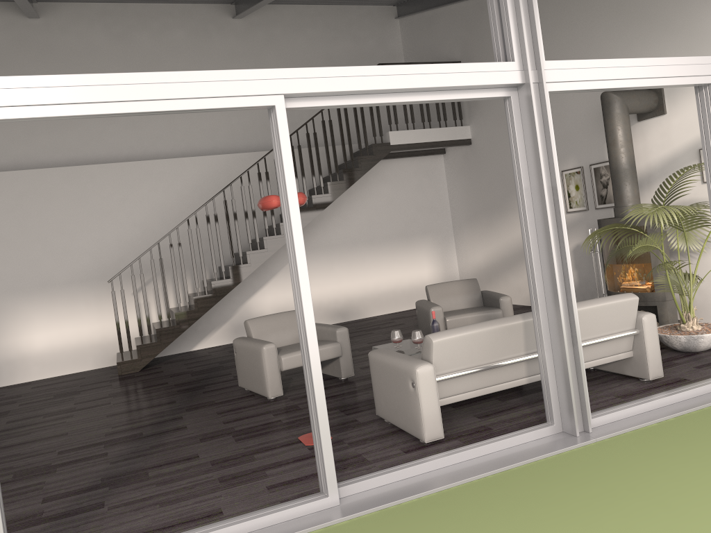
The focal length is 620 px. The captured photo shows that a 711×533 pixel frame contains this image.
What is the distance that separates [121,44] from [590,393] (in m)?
9.16

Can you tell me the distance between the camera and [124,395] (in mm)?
6885

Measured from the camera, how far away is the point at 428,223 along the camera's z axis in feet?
36.4

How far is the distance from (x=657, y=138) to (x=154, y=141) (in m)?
7.67

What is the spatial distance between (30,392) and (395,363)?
582cm

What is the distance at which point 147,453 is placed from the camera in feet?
15.4

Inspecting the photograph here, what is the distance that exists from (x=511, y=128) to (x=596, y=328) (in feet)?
5.70

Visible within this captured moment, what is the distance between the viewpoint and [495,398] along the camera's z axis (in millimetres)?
4893

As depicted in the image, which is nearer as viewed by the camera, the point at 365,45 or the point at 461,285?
the point at 461,285

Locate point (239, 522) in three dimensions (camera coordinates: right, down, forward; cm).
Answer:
(-59, 141, 310)

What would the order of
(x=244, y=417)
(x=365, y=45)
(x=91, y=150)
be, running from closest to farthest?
(x=244, y=417), (x=91, y=150), (x=365, y=45)

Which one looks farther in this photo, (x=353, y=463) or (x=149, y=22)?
(x=149, y=22)

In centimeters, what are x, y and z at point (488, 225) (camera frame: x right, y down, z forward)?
(220, -29, 1020)

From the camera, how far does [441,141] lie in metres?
10.1

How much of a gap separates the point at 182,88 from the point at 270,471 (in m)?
2.43

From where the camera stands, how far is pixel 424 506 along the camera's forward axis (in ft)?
10.4

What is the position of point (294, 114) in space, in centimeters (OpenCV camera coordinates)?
(-112, -237, 1133)

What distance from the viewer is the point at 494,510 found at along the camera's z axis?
3.02 metres

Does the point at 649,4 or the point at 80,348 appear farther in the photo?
the point at 80,348

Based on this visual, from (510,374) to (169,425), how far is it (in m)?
2.99

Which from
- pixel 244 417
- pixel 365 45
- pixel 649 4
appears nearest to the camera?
pixel 244 417

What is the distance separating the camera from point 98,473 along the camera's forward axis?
4.37 meters

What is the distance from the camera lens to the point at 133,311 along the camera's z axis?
926cm
